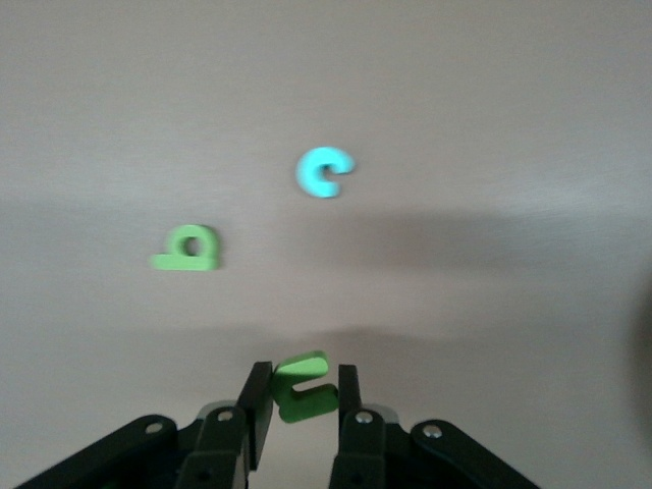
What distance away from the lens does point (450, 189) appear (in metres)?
0.206

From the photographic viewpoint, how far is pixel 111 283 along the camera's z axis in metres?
0.213

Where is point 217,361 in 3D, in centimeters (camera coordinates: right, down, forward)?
(-6.1, 6.2, 21.6)

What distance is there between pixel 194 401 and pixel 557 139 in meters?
0.240

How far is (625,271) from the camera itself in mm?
207

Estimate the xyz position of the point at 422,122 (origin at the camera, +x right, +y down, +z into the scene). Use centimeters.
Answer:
(4.8, -6.5, 20.3)

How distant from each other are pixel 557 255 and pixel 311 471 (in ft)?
0.587

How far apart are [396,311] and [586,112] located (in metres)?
0.142

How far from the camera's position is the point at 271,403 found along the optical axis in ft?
0.522

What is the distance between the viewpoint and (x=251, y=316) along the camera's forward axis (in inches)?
8.40

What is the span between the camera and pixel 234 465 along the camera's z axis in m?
0.089

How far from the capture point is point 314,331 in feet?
0.700

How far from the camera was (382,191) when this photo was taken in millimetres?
207

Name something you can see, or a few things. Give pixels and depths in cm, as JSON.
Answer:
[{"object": "green letter", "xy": [308, 404], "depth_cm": 15.6}]

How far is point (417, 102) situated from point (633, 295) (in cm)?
15.4
